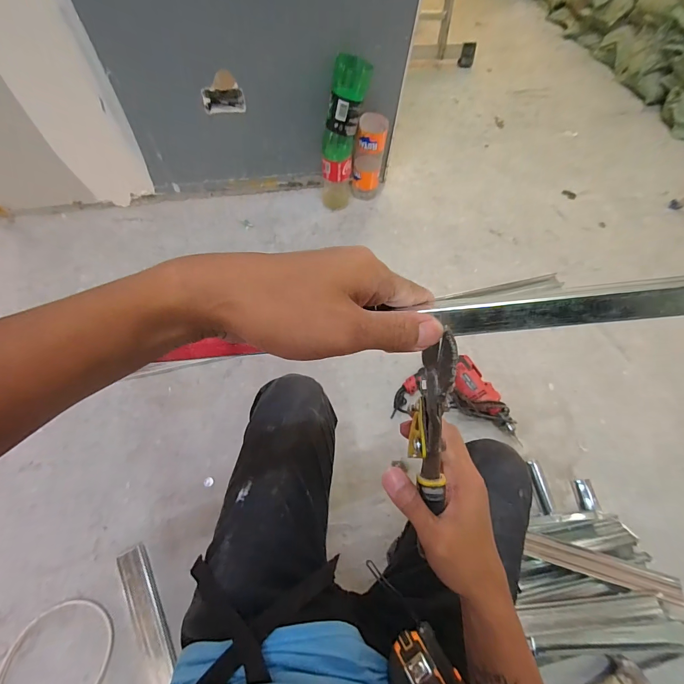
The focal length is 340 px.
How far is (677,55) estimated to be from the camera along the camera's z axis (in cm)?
140.5

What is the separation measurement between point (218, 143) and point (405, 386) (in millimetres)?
926

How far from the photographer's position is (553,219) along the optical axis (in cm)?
124.0

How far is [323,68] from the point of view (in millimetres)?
944

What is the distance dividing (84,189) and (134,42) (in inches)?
18.93

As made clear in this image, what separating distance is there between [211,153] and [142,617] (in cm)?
120.7

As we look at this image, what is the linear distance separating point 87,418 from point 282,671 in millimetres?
762

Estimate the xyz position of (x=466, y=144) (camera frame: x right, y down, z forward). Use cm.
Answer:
(51.3, -81.6, 140.3)

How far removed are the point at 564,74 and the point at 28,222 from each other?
2.340 metres

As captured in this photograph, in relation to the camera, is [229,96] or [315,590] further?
[229,96]

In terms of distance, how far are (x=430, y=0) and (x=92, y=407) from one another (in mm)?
2052

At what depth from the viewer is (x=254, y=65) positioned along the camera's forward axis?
0.919 meters

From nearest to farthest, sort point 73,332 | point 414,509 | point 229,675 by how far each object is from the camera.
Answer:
1. point 73,332
2. point 414,509
3. point 229,675

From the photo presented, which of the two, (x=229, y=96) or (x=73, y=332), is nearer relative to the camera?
(x=73, y=332)

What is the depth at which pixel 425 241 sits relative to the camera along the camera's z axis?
116.2 centimetres

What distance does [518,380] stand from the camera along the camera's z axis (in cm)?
95.8

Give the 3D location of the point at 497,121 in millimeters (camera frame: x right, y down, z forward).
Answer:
(671, -955, 1471)

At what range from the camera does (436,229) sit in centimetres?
119.3

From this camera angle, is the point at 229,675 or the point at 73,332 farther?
the point at 229,675

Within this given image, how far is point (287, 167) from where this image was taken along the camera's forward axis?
1.155 m

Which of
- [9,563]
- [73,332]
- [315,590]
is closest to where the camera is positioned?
[73,332]

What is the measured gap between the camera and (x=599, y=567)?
682 mm

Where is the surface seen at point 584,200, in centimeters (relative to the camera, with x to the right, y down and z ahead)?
(90.9, -52.9, 127.3)
